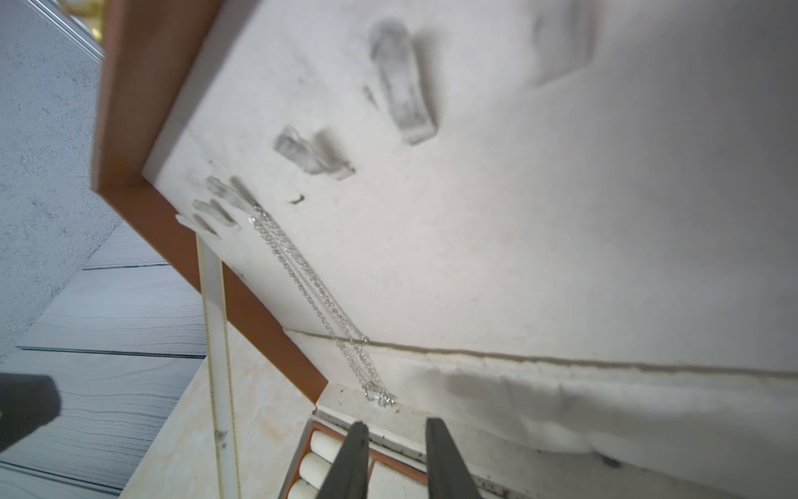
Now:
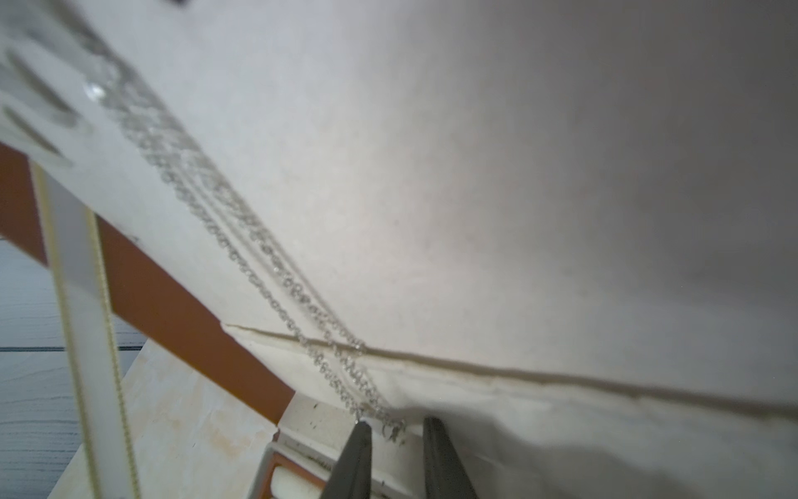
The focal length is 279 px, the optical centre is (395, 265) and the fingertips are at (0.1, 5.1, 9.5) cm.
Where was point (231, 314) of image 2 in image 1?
[290, 322]
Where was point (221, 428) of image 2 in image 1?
[270, 420]
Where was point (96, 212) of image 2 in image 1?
[223, 260]
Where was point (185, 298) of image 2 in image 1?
[266, 308]
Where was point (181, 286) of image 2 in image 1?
[265, 300]
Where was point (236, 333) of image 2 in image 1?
[292, 335]
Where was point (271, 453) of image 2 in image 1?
[311, 422]
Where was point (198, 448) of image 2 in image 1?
[252, 435]
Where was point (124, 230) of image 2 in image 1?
[236, 270]
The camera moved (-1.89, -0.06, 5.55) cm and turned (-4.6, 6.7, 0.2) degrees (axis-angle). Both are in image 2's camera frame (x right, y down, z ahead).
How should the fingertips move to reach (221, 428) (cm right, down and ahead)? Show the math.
Match in image 1: (270, 420)
Lens distortion: small, but non-square pixels can throw off triangulation
Depth ≈ 24.9 cm
Right of the camera ≈ -15.5 cm
Down from the camera ≈ 13.5 cm
From the fingertips = (right, down, depth) − fingertips = (-15.5, 13.5, 24.9) − (0.1, 5.1, 9.5) = (-15.6, 8.4, 15.4) cm
If I closed now, would that point be between the fingertips? no
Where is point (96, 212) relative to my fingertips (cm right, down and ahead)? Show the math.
Match in image 1: (223, 260)
Lens distortion: small
Without the rotation = (223, 260) rotated by (4.6, -6.7, -0.2) degrees = (173, 237)
Shift in x = 173 − 96 = 77 px
Pixels from centre = 173 − 395 = -222 px
Depth = (focal length × move right − pixels from centre × move ahead) / shift = (279 × (-1.89) − (-222) × 5.55) / 77 = (-527.31 − (-1232.1)) / 77 = 704.79 / 77 = 9.2 cm
Right of the camera = (x − centre x) × depth / focal length = (96 − 395) × 9.2 / 279 = -9.9 cm
Down from the camera = (y − centre y) × depth / focal length = (212 − 265) × 9.2 / 279 = -1.7 cm
From the fingertips = (right, down, depth) − fingertips = (-9.9, -1.7, 9.2) − (0.1, 5.1, 9.5) = (-10.0, -6.8, -0.3) cm
If I closed now, would that point be between the fingertips? no
